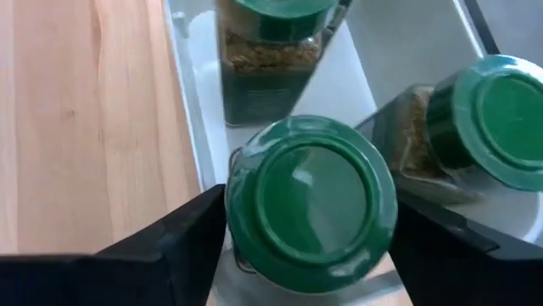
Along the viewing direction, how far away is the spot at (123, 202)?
169 mm

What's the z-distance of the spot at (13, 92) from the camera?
175 mm

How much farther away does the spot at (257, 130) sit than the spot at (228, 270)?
26 mm

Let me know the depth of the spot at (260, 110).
163 mm

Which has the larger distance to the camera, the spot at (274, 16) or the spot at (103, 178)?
The spot at (103, 178)

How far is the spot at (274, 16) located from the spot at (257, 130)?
107 mm

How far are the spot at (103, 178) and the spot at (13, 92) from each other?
81 mm

